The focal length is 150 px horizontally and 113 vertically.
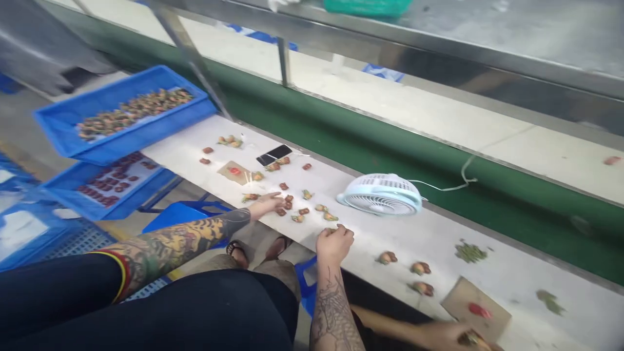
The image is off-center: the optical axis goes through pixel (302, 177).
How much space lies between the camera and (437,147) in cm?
73.9

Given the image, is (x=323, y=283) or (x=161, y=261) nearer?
(x=161, y=261)

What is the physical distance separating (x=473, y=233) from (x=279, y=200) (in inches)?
29.38

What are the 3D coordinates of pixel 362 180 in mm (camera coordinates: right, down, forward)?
(184, 14, 464)

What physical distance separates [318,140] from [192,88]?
0.692 metres

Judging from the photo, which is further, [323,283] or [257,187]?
[257,187]

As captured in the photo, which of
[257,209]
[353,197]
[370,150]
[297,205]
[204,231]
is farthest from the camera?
[370,150]

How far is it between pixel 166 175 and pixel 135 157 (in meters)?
0.446

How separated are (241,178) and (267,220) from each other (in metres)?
0.253

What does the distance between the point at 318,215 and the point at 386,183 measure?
11.45 inches

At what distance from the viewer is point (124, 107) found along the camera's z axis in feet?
2.557

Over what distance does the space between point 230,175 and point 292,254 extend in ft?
3.063

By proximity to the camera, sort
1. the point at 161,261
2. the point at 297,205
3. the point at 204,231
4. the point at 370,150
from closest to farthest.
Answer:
the point at 161,261 < the point at 204,231 < the point at 297,205 < the point at 370,150

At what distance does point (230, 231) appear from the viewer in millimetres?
375

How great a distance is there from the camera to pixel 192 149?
0.683 m

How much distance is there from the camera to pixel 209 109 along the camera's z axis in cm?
74.4

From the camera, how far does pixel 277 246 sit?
1.138 m

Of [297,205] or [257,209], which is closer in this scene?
[257,209]

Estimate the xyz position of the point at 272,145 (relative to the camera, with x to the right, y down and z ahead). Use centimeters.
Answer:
(-13.7, -19.1, 70.6)

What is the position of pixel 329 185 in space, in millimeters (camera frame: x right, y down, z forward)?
(108, 47, 616)

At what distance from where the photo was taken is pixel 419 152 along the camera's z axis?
28.11 inches

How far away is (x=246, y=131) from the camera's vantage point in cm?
73.2

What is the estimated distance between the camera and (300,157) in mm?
674
